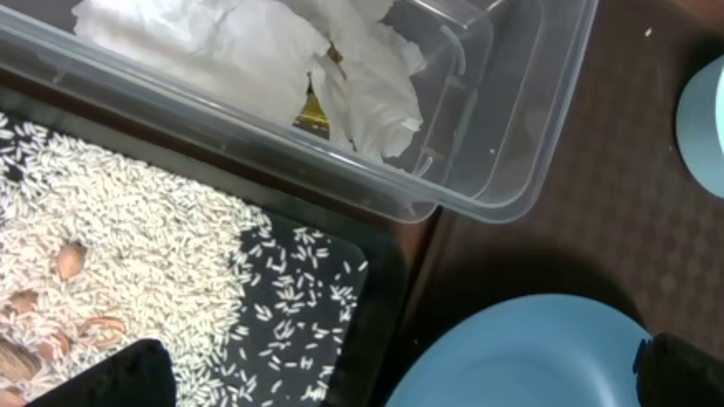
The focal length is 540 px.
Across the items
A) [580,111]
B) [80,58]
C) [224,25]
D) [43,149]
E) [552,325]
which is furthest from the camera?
[580,111]

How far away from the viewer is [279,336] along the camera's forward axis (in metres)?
0.29

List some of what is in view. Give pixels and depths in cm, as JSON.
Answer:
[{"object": "yellow-green wrapper", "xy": [310, 110], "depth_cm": 24.7}]

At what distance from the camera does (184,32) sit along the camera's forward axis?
21.8cm

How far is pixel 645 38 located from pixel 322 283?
0.28 meters

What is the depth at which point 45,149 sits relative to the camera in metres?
0.27

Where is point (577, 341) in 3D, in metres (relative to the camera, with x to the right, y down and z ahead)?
(0.127, 0.082, 0.313)

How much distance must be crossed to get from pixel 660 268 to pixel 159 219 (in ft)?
1.03

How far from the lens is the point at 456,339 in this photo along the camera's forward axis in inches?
11.25

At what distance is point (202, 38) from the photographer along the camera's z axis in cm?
21.9

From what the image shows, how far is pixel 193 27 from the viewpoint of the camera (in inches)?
8.60

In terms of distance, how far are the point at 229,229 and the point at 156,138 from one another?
5.9 cm

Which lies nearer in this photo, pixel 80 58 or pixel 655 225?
pixel 80 58

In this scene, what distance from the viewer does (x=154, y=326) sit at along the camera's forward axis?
275 mm

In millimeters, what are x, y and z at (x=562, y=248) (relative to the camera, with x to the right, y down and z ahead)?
(127, 29, 333)

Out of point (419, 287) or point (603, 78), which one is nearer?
point (419, 287)

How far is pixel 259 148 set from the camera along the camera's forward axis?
28.5cm

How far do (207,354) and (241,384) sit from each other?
0.02 m
